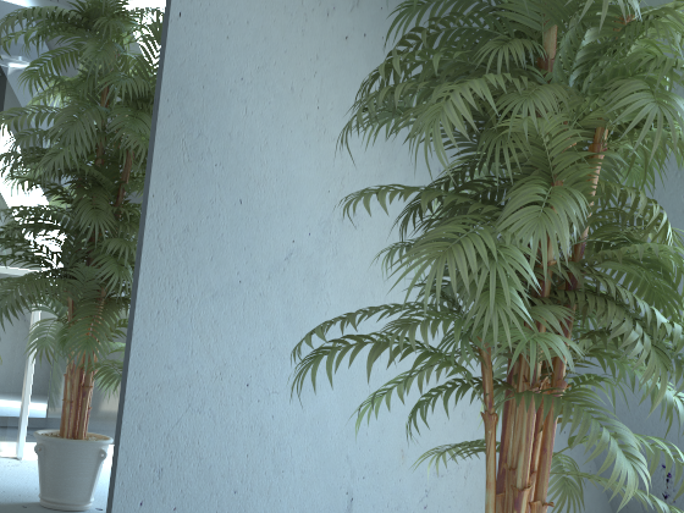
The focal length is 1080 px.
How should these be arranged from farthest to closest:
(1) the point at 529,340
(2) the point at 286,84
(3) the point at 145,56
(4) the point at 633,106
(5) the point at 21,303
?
(2) the point at 286,84 → (3) the point at 145,56 → (5) the point at 21,303 → (1) the point at 529,340 → (4) the point at 633,106

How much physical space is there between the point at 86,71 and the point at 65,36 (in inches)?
3.9

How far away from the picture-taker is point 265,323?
3101mm

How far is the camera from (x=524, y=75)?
2.18 meters

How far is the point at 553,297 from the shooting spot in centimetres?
217

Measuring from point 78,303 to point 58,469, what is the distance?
1.41ft

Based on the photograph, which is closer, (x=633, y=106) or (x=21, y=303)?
(x=633, y=106)

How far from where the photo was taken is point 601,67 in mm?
2069

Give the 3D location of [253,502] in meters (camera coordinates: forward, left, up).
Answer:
(3.09, 0.26, -0.71)

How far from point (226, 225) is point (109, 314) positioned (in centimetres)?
42

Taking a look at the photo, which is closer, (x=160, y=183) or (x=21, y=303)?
(x=21, y=303)

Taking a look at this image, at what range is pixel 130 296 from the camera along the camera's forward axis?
9.35 ft

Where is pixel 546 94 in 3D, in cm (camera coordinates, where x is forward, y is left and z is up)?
(197, -37, 29)

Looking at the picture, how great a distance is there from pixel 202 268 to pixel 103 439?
533 mm

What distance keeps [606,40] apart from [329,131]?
3.97 ft

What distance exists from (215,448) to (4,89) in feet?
3.67

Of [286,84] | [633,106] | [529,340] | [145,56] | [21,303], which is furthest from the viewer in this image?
[286,84]

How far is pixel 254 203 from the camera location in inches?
121

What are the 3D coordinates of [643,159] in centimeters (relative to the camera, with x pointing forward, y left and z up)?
(251, -69, 22)

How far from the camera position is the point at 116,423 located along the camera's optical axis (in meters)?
2.83

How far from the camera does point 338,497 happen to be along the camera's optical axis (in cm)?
328

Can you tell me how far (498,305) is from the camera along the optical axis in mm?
1856
